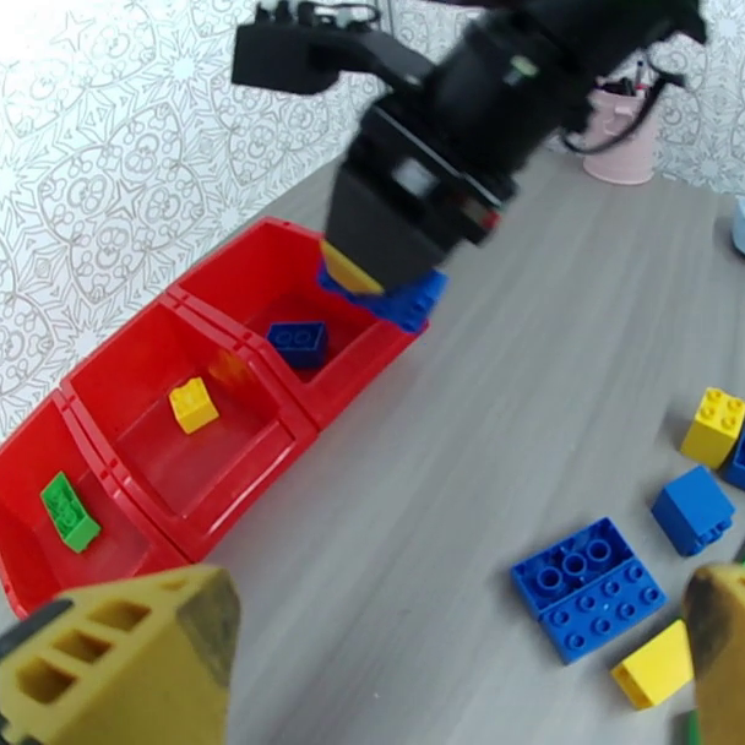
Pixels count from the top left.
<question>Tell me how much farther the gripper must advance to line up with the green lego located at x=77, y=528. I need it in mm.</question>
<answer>132 mm.</answer>
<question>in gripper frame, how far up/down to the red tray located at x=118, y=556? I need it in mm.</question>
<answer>Down 173 mm.</answer>
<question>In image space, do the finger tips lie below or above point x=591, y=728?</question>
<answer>Above.</answer>
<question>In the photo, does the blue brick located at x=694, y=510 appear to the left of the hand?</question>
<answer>Nope.</answer>
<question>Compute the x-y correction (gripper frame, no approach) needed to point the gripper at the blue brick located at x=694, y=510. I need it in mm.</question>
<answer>Right 138 mm / down 111 mm.</answer>
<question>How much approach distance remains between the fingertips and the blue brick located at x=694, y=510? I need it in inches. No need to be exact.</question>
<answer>5 in.</answer>
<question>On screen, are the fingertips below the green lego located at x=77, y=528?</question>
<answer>Yep.</answer>
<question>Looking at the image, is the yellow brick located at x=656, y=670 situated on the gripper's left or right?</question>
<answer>Right.</answer>
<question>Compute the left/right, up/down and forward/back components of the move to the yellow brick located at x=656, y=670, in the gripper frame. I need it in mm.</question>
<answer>Right 100 mm / down 143 mm / forward 47 mm.</answer>
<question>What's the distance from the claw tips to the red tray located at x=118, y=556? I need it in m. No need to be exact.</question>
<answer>0.32 m.</answer>
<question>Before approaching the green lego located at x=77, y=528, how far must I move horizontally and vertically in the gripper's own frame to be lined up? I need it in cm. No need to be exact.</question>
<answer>Left 27 cm / down 15 cm.</answer>
